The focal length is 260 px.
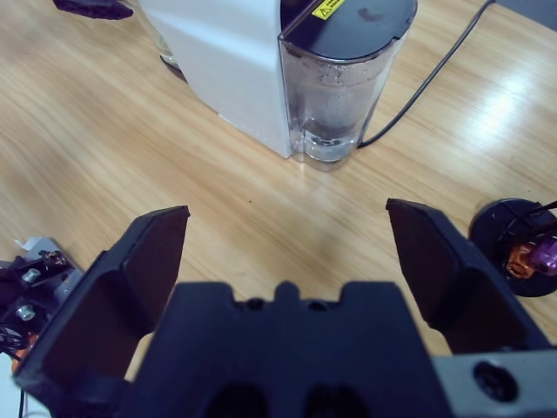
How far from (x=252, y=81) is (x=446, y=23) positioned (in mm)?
355

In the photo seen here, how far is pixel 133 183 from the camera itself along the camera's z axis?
349mm

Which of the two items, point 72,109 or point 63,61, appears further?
point 63,61

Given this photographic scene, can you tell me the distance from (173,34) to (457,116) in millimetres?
355

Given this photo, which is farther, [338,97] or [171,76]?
[171,76]

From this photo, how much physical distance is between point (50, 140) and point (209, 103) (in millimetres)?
253

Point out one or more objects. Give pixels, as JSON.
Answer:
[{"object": "black cable", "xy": [438, 67]}]

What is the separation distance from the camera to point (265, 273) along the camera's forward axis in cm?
30.1

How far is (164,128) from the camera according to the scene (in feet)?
1.217

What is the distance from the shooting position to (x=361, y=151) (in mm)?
337

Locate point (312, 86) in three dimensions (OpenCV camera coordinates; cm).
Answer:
(2.1, -10.6, 20.5)

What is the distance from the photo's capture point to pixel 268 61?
0.203 metres

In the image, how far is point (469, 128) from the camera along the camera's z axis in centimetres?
33.3

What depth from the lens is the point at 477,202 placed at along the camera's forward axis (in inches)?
12.02

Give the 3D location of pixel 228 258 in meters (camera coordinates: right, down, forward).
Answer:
(-0.069, 0.044, 0.310)

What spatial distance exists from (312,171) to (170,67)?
269 millimetres

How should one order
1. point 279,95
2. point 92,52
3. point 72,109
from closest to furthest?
point 279,95, point 72,109, point 92,52

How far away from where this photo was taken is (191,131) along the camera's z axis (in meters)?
0.367
